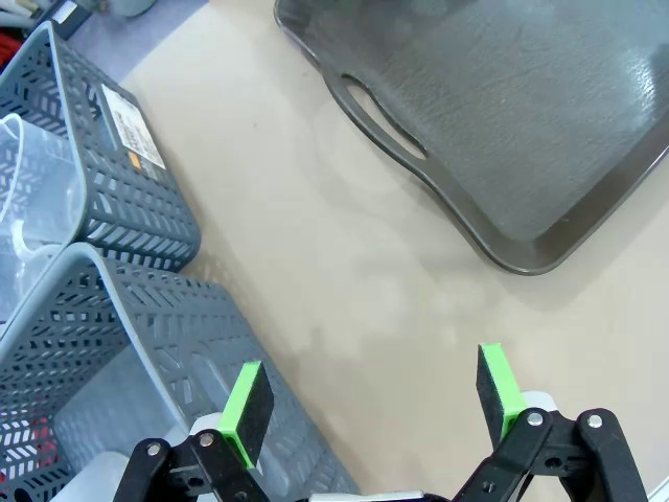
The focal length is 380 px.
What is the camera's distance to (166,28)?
154.4 centimetres

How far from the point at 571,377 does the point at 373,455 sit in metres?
0.14

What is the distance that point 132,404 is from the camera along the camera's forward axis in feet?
0.90

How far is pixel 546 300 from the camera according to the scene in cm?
22.1

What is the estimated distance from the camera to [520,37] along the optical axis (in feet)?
0.77

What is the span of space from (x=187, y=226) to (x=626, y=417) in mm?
351

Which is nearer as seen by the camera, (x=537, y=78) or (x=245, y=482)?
(x=245, y=482)

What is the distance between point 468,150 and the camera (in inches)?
9.33

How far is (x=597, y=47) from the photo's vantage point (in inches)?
8.57

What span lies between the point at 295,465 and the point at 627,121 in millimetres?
320

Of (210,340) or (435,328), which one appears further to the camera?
(435,328)

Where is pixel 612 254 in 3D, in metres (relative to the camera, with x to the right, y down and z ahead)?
(0.186, -0.001, 0.212)

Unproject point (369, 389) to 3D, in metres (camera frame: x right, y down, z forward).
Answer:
(0.021, 0.088, 0.242)

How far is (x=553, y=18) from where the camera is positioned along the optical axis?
0.23 meters

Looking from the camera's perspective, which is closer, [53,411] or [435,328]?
[435,328]

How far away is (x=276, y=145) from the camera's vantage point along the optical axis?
273 mm

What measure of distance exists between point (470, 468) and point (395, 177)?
206 mm
